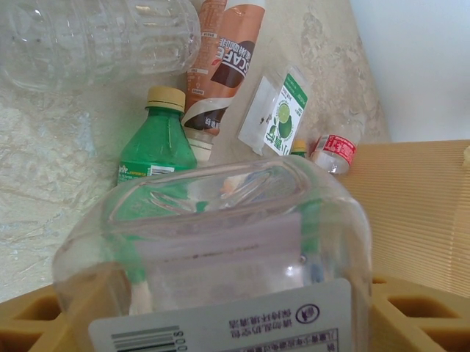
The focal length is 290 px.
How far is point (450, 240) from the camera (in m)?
0.324
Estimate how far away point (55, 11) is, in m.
0.150
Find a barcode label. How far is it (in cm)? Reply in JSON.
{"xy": [169, 339], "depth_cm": 5.7}
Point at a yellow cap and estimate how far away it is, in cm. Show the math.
Pixel: (162, 97)
Endpoints: (147, 95), (185, 100)
Apparent span = √((185 − 147)² + (100 − 95)²) = 38 px
Physical span ≈ 2.9 cm
Distance from the camera = focal length × physical span / apparent span = 290 × 2.9 / 38 = 22.1 cm
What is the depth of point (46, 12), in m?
0.147
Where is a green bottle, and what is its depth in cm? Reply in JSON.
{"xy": [158, 149], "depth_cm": 21.1}
